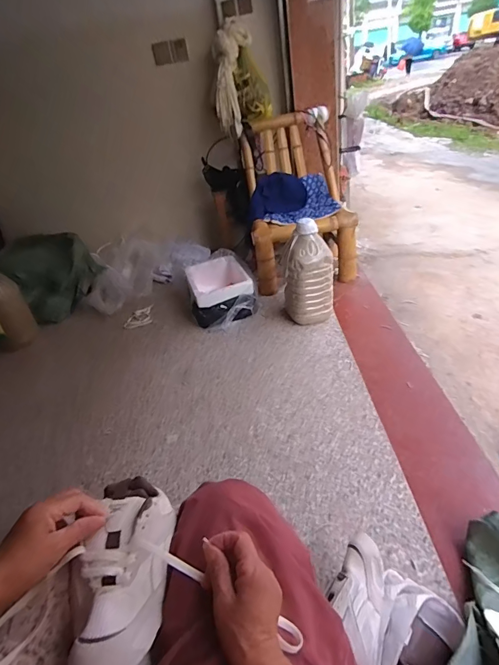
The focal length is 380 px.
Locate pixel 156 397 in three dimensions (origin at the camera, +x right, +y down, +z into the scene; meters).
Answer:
(-0.317, 0.223, 1.313)

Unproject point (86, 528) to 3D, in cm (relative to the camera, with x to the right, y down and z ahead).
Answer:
(-18.4, 22.0, 43.2)

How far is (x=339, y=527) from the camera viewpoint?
2.874 feet

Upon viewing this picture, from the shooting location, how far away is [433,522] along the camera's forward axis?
0.857 meters

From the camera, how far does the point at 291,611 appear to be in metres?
0.460

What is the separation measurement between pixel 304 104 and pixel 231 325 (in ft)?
3.758

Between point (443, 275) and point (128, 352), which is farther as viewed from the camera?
point (443, 275)

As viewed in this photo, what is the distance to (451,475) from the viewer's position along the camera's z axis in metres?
0.935

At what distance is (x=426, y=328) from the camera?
4.868ft

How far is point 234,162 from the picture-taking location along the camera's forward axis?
1948mm

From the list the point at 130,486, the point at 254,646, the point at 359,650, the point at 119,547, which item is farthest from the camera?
the point at 359,650

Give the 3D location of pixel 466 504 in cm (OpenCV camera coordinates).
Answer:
(49.1, 39.0, 86.9)

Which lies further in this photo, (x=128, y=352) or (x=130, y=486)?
(x=128, y=352)

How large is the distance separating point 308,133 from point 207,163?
1.656 feet

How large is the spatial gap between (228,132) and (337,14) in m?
0.707

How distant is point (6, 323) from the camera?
61.47 inches

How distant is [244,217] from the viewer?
1.826 metres

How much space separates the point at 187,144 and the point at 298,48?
2.348 feet

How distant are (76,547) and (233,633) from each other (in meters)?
0.198

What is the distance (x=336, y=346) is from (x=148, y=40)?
1.542 m

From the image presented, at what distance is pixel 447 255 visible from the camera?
1969 mm

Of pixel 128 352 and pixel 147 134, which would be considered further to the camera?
pixel 147 134

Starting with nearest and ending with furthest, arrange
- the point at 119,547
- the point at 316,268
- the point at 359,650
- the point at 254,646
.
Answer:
the point at 254,646 → the point at 119,547 → the point at 359,650 → the point at 316,268
